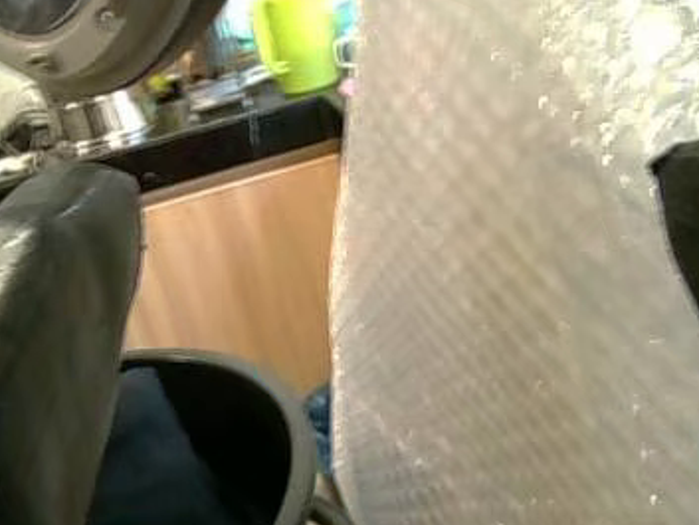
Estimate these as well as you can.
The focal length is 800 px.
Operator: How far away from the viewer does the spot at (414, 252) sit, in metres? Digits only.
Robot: 0.214
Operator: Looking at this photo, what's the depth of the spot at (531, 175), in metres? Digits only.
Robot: 0.169
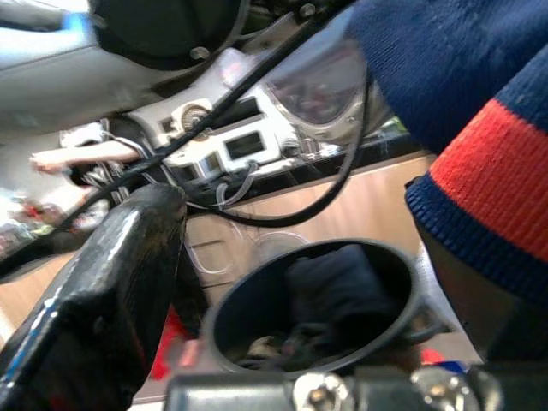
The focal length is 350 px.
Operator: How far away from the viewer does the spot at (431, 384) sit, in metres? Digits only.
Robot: 0.051
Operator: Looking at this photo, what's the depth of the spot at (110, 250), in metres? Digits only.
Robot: 0.063
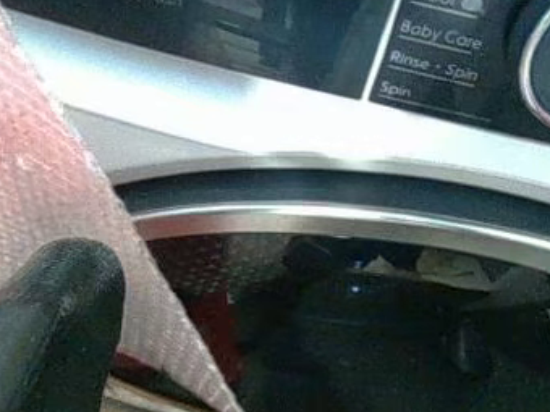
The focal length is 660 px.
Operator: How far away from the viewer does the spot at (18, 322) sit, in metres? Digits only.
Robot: 0.071
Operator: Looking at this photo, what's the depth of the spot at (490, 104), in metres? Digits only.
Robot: 0.215
